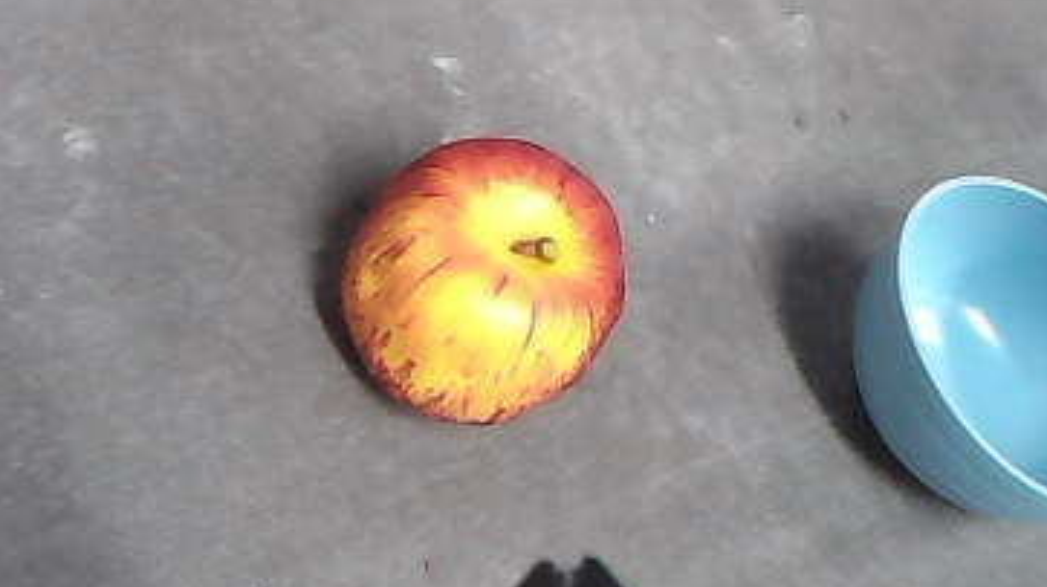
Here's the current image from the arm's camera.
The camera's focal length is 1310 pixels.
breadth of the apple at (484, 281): 7.0 centimeters
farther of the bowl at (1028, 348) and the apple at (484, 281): The bowl
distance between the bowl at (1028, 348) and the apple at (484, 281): 24.1 centimeters
